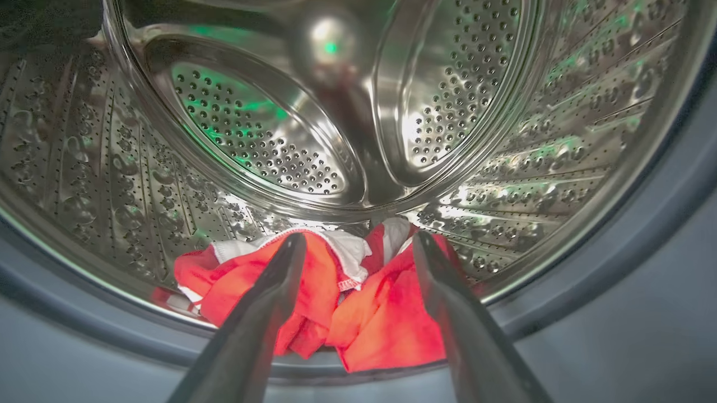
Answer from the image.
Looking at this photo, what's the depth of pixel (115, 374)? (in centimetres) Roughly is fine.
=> ~14 cm
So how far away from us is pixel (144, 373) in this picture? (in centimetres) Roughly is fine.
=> ~14 cm
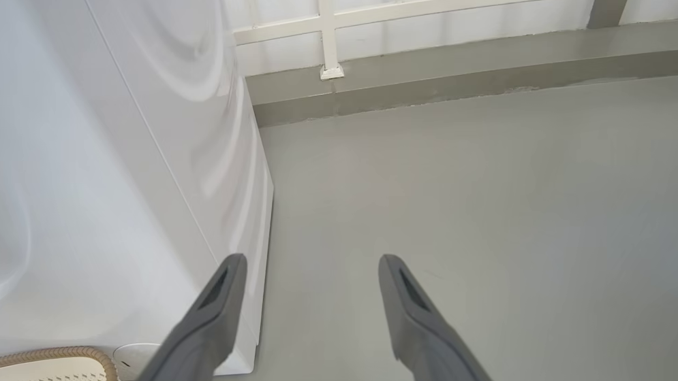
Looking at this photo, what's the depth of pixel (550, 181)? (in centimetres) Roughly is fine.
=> ~65 cm
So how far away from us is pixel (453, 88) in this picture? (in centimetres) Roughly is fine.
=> ~92 cm
